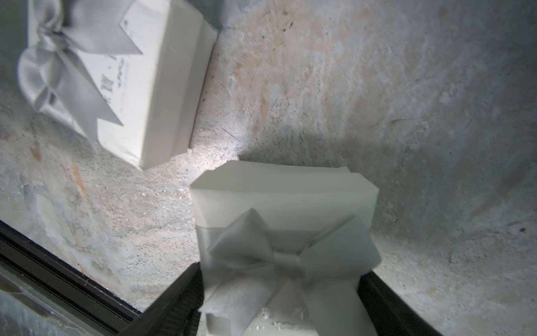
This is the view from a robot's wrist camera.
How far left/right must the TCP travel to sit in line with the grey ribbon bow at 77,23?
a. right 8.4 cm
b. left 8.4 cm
b
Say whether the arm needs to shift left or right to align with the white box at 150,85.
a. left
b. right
a
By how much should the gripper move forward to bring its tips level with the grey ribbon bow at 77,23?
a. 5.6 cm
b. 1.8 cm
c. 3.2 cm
c
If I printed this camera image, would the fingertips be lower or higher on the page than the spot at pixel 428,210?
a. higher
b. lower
b
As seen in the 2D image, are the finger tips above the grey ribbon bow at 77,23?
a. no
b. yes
a
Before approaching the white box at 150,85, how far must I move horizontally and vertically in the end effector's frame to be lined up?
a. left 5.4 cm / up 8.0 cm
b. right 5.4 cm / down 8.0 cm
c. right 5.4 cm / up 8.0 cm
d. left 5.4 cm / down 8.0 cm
a
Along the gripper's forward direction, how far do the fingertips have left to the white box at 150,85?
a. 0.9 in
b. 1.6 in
a
